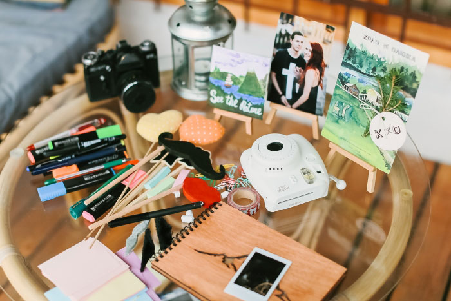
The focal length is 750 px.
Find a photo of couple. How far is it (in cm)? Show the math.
Location: (299, 64)
Edge pixels: (297, 109), (302, 19)
Span in pixels = √((302 − 297)² + (109 − 19)²) = 90 px
True span ≈ 12.8 cm
Distance = focal length × true span / span in pixels = 750 × 12.8 / 90 = 106.7 cm
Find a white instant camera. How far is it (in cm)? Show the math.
Location: (285, 171)
Edge pixels: (244, 151), (326, 191)
Span in pixels = √((326 − 244)² + (191 − 151)²) = 91 px
True span ≈ 12.3 cm
Distance = focal length × true span / span in pixels = 750 × 12.3 / 91 = 101.4 cm
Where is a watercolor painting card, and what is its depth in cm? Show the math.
Location: (372, 92)
Edge pixels: (354, 154), (388, 38)
Span in pixels = √((388 − 354)² + (154 − 38)²) = 121 px
True span ≈ 15.8 cm
Distance = focal length × true span / span in pixels = 750 × 15.8 / 121 = 97.9 cm
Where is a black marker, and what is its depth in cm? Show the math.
Location: (153, 214)
Edge pixels: (108, 224), (203, 203)
Span in pixels = √((203 − 108)² + (224 − 203)²) = 97 px
True span ≈ 12.6 cm
Distance = focal length × true span / span in pixels = 750 × 12.6 / 97 = 97.4 cm
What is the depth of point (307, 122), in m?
1.150
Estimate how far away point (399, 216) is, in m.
1.008
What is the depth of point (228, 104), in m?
1.121
